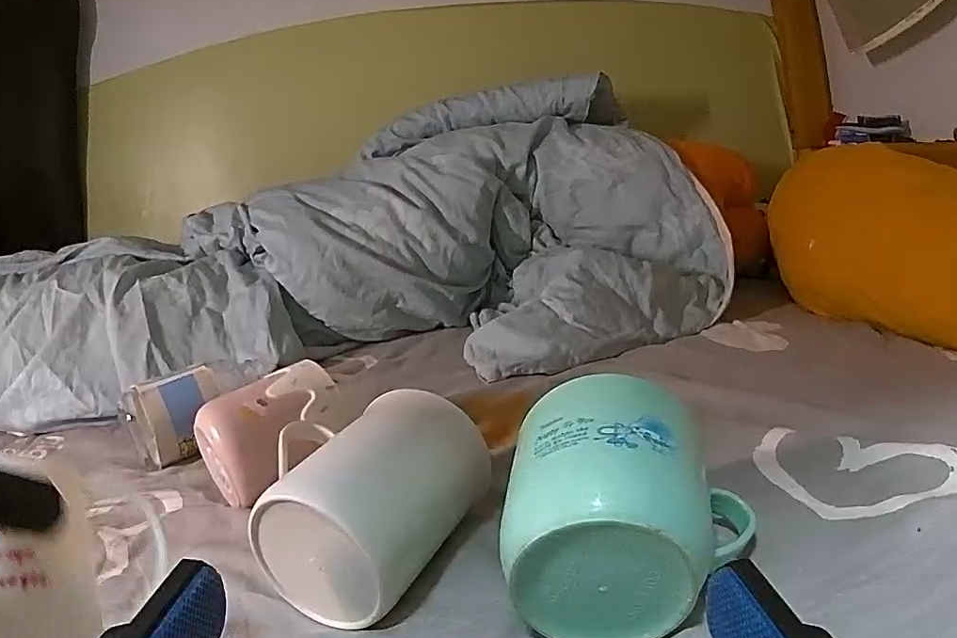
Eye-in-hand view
in this photo, which way does the plain white cup at column 356, row 518 have to slide to end up at the mint green cup at column 612, row 549: right or left?
[A] left [B] right
B
From this view, does the plain white cup at column 356, row 518 appear narrower than 11 centimeters?
[A] No [B] Yes
B
Is the yellow pillow at column 889, row 238 positioned nearer to the camera than the mint green cup at column 612, row 549, or farther away from it? Select closer or farther.
[A] farther [B] closer
A
